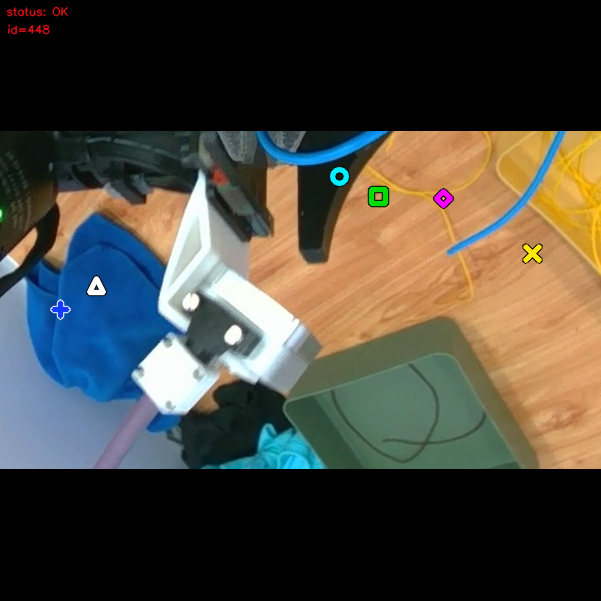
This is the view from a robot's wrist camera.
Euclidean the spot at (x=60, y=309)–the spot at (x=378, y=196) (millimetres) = 348
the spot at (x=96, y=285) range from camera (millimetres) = 673
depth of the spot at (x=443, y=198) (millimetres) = 575
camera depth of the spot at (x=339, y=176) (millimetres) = 285
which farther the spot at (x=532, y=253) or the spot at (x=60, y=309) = spot at (x=60, y=309)
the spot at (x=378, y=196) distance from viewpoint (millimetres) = 587
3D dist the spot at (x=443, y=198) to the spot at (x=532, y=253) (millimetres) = 91
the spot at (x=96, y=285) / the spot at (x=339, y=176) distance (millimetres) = 451
